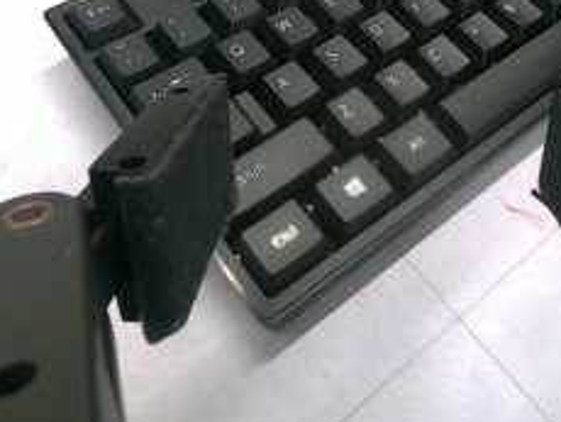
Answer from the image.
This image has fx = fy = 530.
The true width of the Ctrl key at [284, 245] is 2.0 centimeters.
